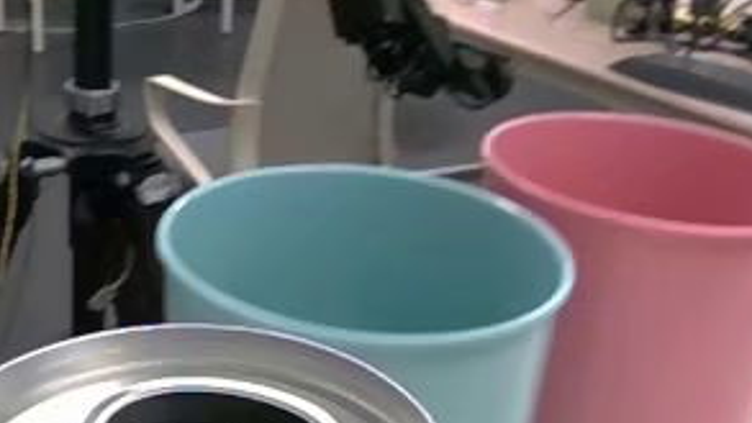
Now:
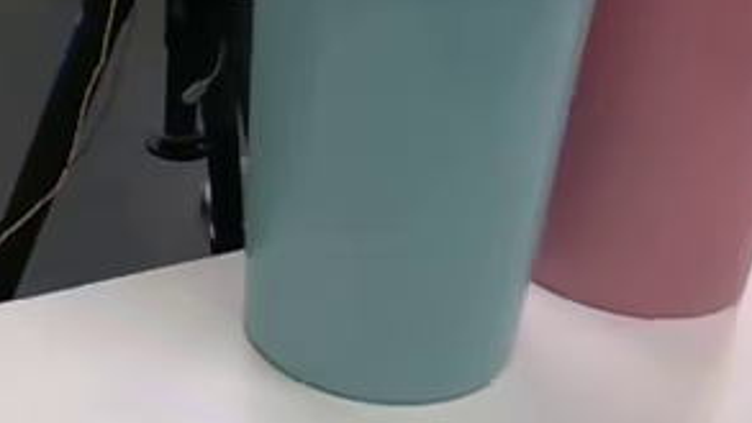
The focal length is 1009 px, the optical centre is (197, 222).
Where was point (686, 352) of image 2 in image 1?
out of view
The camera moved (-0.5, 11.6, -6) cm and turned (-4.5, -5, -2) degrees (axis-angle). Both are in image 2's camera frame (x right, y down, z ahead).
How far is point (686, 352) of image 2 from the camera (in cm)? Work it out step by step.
Match in image 1: out of view, so can't triangulate
Estimated depth ≈ 54.5 cm
